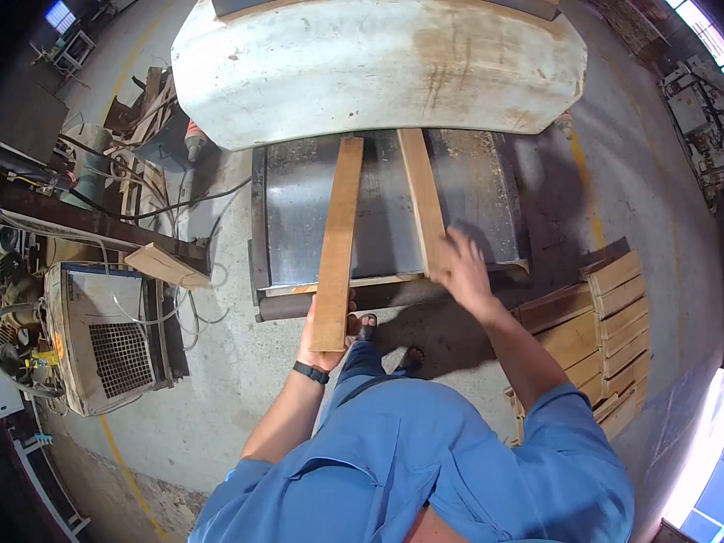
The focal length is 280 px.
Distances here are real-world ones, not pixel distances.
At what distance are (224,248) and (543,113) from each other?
163.9 cm

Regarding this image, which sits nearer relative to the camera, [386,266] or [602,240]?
[386,266]

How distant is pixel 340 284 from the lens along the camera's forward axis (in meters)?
0.457

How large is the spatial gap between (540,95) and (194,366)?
80.58 inches

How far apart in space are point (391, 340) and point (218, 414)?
125.3cm

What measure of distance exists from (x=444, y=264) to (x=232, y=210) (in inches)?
54.78

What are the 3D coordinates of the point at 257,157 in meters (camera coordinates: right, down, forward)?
(-0.273, -0.296, 0.642)

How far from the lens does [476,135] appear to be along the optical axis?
26.23 inches

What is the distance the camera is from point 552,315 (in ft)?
3.603

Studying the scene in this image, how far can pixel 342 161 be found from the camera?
1.847ft

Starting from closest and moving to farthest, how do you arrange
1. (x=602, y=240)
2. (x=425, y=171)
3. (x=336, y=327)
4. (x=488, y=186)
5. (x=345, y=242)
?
(x=336, y=327) → (x=345, y=242) → (x=425, y=171) → (x=488, y=186) → (x=602, y=240)

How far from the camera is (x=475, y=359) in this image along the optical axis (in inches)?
55.75

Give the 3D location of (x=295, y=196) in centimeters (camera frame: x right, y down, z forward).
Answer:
(-16.2, -18.2, 64.3)

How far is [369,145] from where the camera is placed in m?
0.659

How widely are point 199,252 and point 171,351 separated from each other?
2.055 ft

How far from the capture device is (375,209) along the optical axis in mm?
640

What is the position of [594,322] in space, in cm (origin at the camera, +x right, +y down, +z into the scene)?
(125.1, 26.3, 110.1)

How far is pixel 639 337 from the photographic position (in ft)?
3.310

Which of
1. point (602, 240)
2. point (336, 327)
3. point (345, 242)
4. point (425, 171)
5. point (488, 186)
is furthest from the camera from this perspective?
point (602, 240)

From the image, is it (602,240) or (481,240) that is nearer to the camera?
(481,240)

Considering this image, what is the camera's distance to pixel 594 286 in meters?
1.109

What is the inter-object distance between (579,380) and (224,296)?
80.90 inches

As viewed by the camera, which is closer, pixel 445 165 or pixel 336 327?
pixel 336 327
